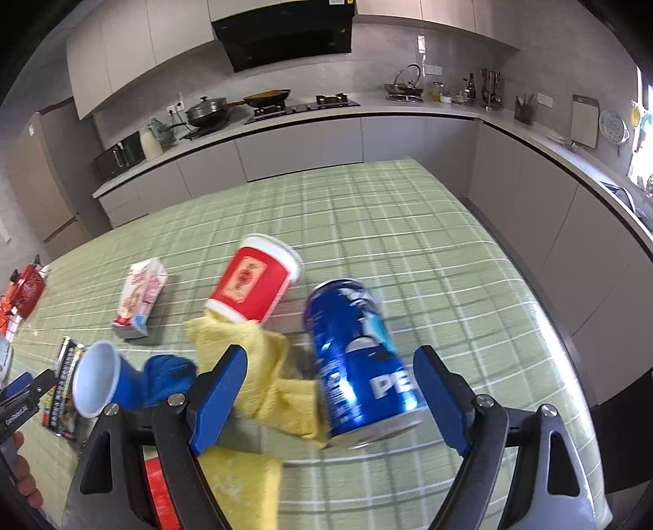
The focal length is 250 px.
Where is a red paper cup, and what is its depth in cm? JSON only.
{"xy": [253, 281], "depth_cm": 19.0}
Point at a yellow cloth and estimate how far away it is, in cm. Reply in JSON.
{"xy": [261, 363], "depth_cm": 14.9}
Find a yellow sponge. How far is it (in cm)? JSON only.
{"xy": [241, 485], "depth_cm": 11.1}
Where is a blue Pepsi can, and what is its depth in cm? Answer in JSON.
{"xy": [359, 359], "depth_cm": 12.8}
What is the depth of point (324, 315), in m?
0.15
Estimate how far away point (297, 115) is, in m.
1.21
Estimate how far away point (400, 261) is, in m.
0.26
